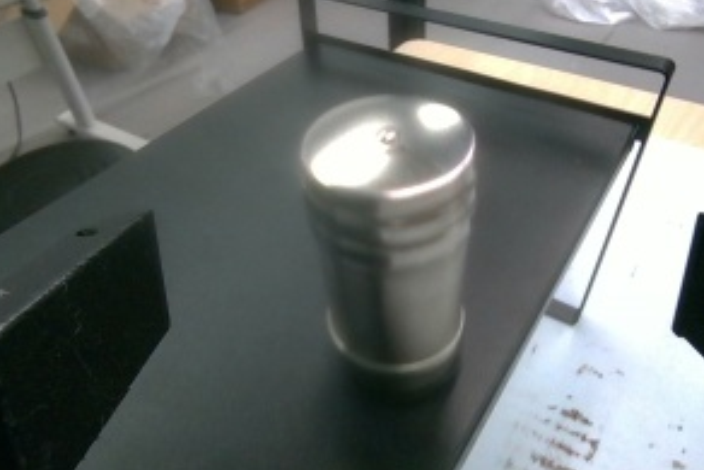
Q: How broad is the small steel canister (mm)?
A: 34
Q: What's the camera's distance to the lid (mm)?
A: 115
Q: Need to know how long the small steel canister is before moving on. Answer in mm.
A: 83
Q: Looking at this photo, what's the depth of the small steel canister (mm)?
A: 107
